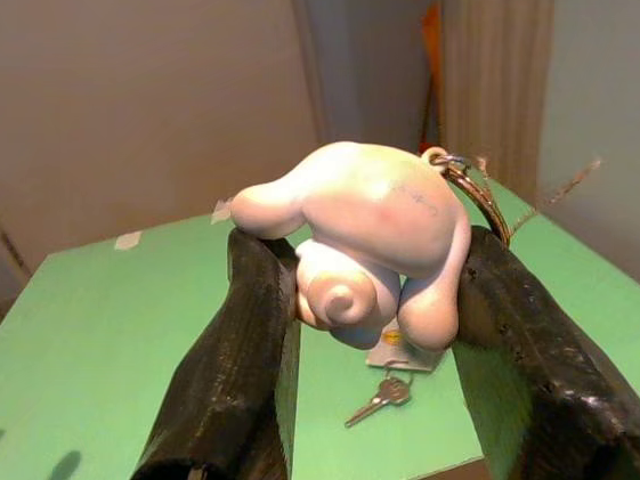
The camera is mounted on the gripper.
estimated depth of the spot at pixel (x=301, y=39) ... 108 cm.
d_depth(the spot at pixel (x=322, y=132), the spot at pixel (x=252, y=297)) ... 114 cm.
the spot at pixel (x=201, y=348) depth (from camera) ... 7 cm.
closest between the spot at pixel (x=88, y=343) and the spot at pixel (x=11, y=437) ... The spot at pixel (x=11, y=437).
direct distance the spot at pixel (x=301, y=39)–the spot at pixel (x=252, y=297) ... 112 cm.
